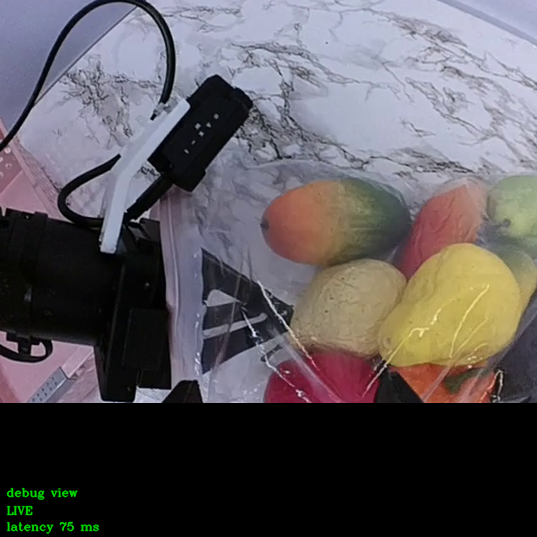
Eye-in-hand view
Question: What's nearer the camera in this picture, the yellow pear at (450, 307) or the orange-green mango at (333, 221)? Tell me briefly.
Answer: The closer one is the yellow pear.

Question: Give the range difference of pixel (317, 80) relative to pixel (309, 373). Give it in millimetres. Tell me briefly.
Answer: Pixel (317, 80) sits 179 millimeters further back.

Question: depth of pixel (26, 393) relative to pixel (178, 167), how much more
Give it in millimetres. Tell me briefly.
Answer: It's 126 millimeters deeper.

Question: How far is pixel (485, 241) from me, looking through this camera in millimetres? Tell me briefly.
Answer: Depth: 221 millimeters.

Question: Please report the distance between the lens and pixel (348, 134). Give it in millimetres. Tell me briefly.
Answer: That's 352 millimeters.

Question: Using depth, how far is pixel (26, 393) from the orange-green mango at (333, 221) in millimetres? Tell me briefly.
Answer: It's about 330 millimeters.

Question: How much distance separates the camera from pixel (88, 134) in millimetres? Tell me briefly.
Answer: Pixel (88, 134) sits about 408 millimeters away.

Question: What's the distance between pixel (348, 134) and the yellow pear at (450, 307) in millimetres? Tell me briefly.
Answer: Looks like 209 millimeters.

